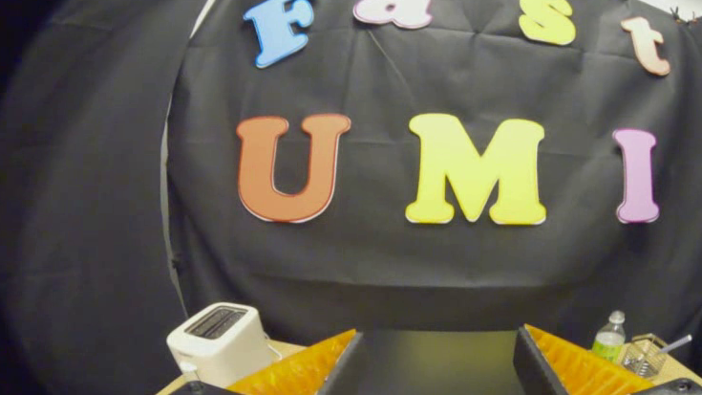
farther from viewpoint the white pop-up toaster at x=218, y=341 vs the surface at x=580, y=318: The surface at x=580, y=318
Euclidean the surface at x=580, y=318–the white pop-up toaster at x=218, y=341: 31.8 inches
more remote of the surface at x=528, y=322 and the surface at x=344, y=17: The surface at x=344, y=17
